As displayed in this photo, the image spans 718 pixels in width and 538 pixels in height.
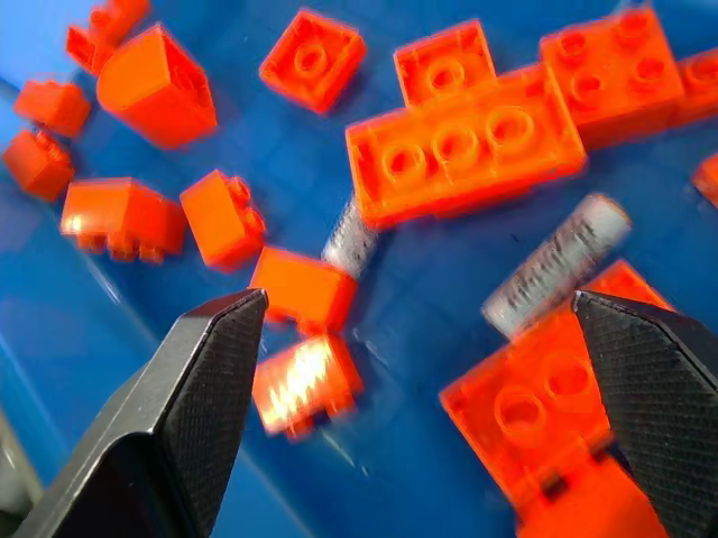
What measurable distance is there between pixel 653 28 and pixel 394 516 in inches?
6.31

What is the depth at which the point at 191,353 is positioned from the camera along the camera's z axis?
0.069 meters

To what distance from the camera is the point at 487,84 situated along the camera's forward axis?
134 millimetres

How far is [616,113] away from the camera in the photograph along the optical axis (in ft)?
0.413

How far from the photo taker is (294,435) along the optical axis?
146 millimetres

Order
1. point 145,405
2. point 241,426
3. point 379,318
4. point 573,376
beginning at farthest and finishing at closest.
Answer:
point 379,318 > point 573,376 > point 241,426 > point 145,405

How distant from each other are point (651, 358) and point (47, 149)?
10.17 inches

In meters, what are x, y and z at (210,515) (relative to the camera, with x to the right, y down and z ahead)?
(-0.023, 0.040, 0.070)

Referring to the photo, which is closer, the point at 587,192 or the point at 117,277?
the point at 587,192

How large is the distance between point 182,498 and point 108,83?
0.611 ft

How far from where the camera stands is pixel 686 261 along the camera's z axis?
0.412ft

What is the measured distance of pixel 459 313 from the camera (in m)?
0.144

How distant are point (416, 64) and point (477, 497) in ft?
0.460

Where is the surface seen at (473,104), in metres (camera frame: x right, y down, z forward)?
(0.037, -0.050, 0.133)

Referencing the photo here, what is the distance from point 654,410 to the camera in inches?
2.93

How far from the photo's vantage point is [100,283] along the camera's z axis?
0.633 ft

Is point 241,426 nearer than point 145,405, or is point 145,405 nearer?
point 145,405

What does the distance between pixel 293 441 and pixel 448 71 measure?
13.4cm

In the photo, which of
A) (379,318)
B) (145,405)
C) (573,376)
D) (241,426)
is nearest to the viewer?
(145,405)

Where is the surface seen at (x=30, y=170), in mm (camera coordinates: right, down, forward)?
(-155, -47, 211)

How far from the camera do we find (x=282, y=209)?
0.586 feet

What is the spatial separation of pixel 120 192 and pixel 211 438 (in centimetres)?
13.1

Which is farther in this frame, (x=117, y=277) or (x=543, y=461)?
(x=117, y=277)
